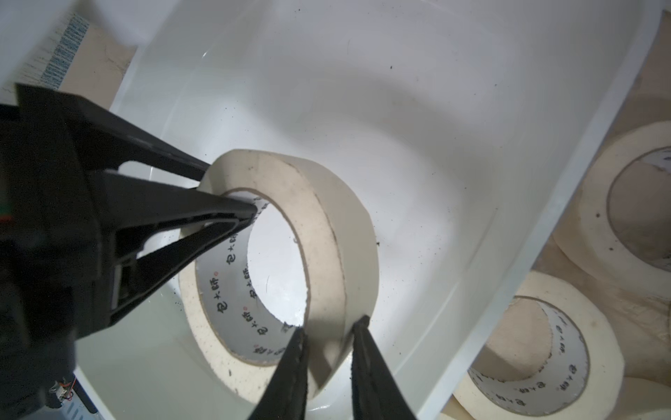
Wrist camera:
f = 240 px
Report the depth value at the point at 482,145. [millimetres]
220 millimetres

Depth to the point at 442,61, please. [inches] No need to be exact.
9 inches

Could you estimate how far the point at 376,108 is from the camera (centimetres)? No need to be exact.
25 centimetres

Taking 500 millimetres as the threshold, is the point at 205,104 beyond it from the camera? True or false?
false

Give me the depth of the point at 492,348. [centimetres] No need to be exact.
21 centimetres

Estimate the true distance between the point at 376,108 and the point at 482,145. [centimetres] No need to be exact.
11 centimetres

